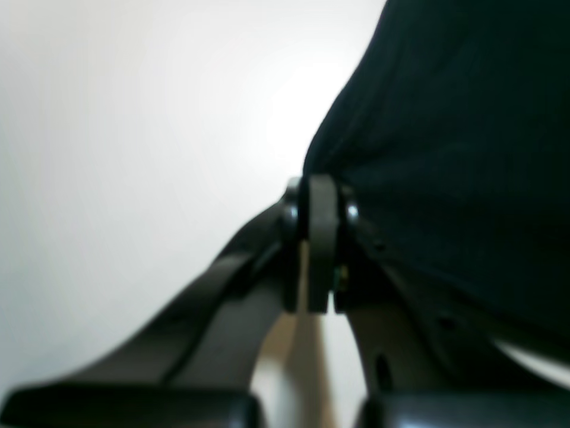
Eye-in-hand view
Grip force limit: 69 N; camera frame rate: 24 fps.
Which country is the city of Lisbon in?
Lisbon is in Portugal.

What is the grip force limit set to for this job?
The grip force limit is set to 69 N.

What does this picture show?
It shows a blurry close-up of a dark gripper reaching in from the bottom to the edge of a dark piece of fabric on a pale surface.

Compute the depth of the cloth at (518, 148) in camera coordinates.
about 15.0 cm

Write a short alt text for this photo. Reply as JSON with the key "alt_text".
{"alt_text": "Blurry close-up of a dark gripper at a dark piece of fabric on a pale surface"}

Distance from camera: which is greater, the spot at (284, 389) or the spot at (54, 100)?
the spot at (54, 100)

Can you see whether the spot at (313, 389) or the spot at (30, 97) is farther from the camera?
the spot at (30, 97)

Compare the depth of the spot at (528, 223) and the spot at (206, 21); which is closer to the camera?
the spot at (528, 223)

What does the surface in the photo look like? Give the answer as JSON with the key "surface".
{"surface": "plain, pale, whitish"}

